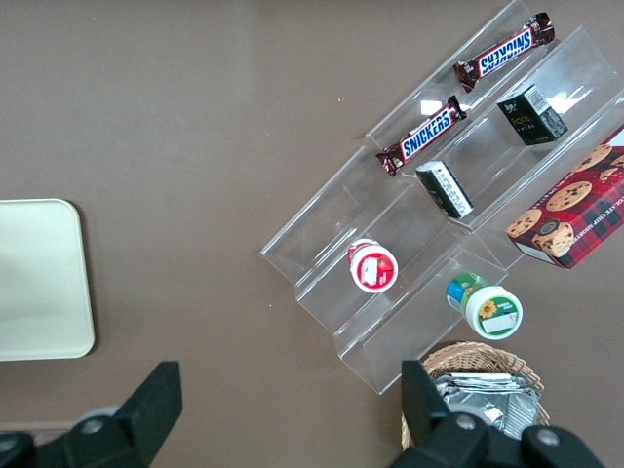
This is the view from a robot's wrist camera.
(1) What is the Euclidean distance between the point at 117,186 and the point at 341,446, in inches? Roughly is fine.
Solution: about 22 in
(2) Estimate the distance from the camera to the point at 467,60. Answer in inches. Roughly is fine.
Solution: about 22 in
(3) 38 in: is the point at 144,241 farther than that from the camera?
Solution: no
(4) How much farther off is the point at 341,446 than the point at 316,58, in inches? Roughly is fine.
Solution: about 3 in
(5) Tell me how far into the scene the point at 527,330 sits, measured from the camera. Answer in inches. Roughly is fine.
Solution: about 25 in
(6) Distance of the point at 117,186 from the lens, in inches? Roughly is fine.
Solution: about 23 in
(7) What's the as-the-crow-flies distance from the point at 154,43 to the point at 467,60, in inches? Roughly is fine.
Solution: about 17 in
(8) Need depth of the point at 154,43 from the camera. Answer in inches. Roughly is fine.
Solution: about 22 in
